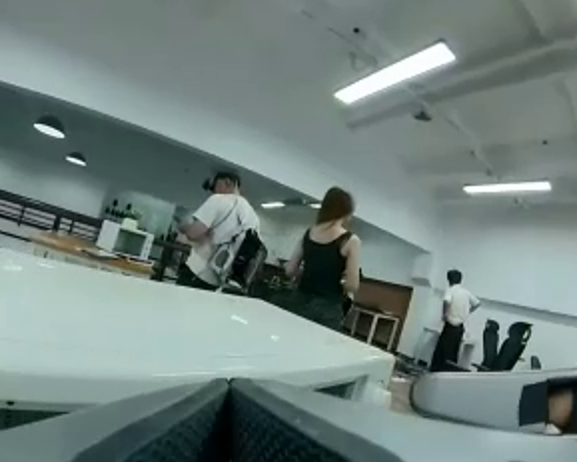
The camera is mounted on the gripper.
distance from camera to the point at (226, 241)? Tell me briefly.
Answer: Along the camera's viewing axis, the point at (226, 241) is 1.819 m out.
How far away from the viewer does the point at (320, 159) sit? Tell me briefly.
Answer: The z-distance from the camera to the point at (320, 159) is 4.300 m.
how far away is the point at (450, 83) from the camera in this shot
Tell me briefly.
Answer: The point at (450, 83) sits 3.300 m from the camera.
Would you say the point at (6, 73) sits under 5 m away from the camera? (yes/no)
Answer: yes
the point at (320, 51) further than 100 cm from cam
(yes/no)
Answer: yes
